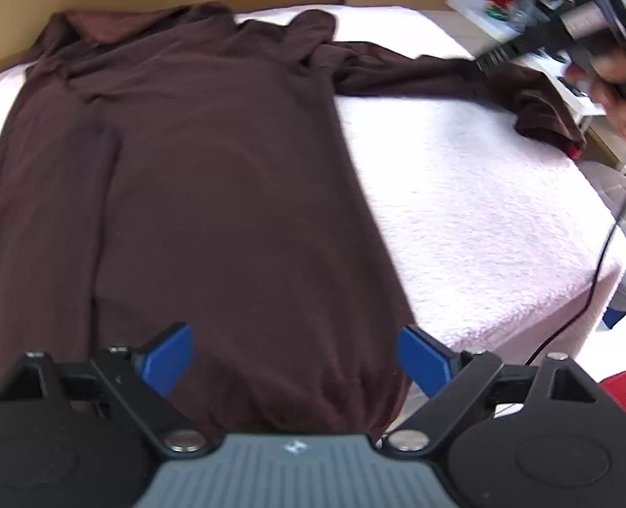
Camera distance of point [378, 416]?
Around 19.0cm.
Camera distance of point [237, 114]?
Around 27.5cm.
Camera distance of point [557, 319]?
Around 23.6cm.
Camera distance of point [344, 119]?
Around 28.6cm.
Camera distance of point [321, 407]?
Around 18.0cm.
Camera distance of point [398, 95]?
Around 30.8cm.
